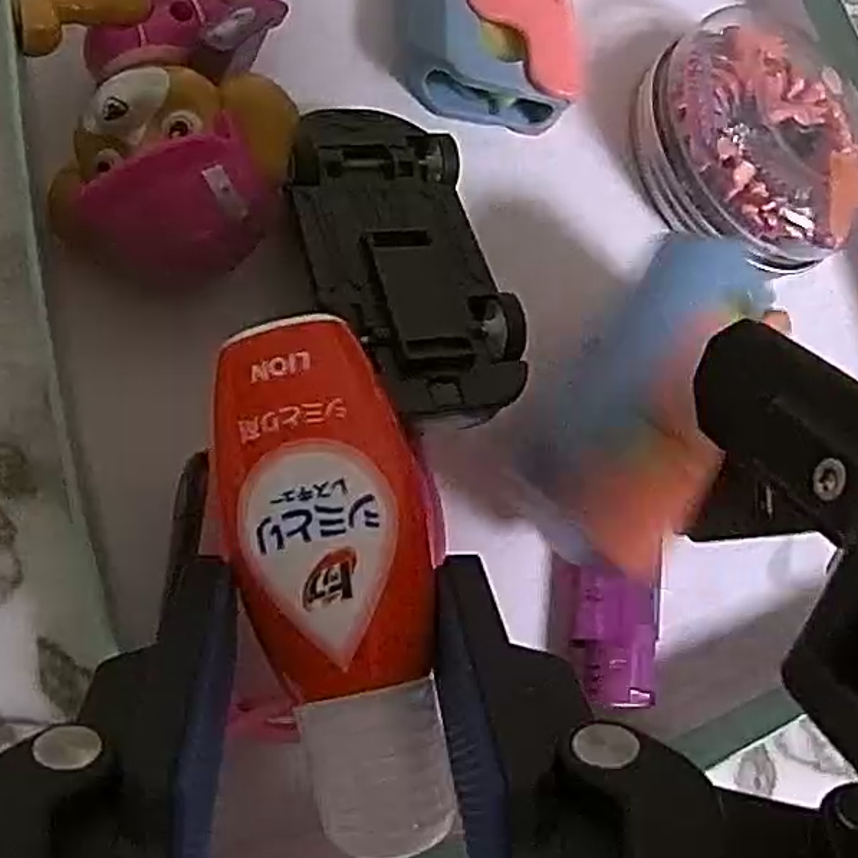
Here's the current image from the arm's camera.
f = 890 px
> Which of the tray and the red squeeze bottle is at the greater distance from the camera?
1: the red squeeze bottle
2: the tray
2: the tray
> Would the red squeeze bottle go between two walls 0.04 m apart?
1: Yes
2: No
1: Yes
